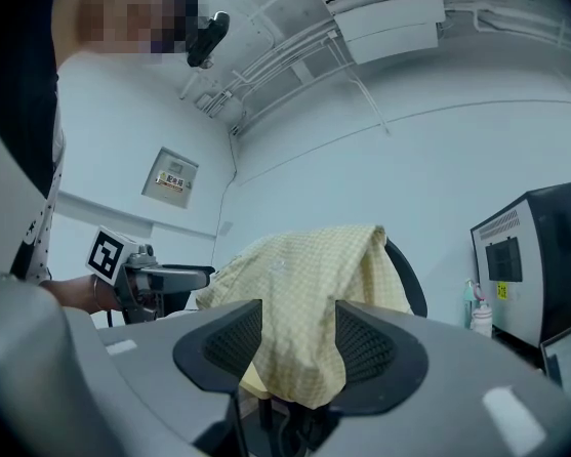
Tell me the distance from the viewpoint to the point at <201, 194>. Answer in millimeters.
1607
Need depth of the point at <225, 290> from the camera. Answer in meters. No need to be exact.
0.20
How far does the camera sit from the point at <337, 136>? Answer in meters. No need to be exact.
1.13
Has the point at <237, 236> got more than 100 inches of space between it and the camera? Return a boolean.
False
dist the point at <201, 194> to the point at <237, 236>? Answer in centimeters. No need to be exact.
63
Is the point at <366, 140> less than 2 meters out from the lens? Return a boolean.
True
